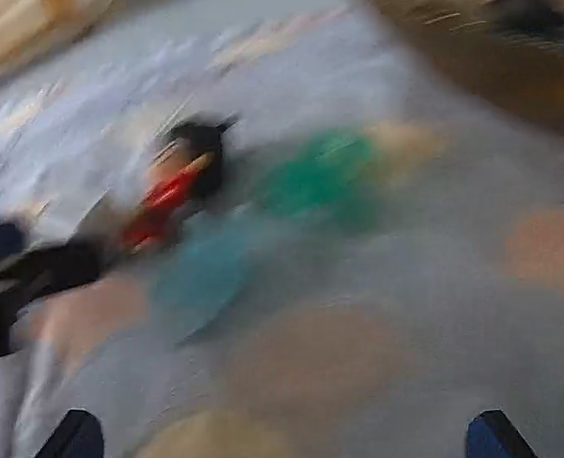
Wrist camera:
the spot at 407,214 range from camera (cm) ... 18.3
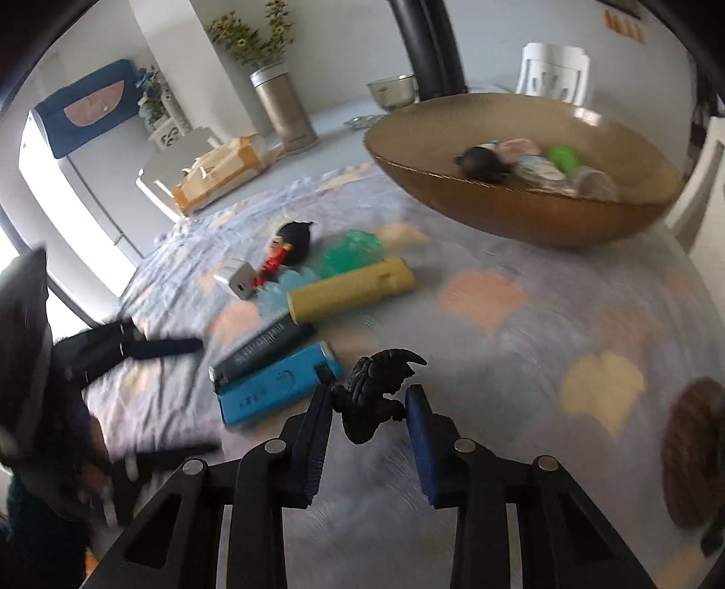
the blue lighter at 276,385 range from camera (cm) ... 14.8
